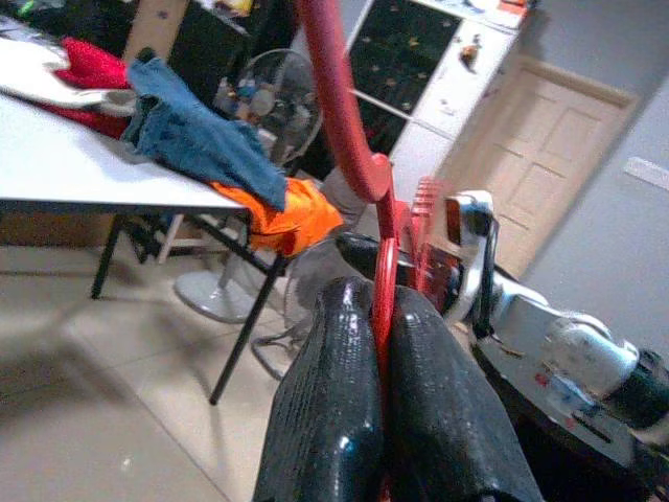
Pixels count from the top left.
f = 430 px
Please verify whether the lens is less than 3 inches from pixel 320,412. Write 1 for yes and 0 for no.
1
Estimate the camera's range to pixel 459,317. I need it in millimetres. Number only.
349
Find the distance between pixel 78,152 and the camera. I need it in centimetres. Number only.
62.3
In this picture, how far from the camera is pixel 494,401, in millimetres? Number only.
63
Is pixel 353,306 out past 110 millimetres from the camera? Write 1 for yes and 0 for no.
0
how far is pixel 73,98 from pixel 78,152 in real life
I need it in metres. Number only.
0.197
